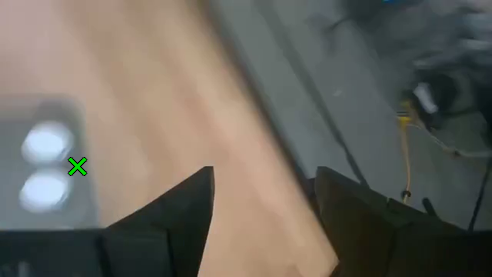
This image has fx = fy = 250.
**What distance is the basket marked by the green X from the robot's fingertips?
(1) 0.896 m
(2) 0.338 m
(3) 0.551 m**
(2)

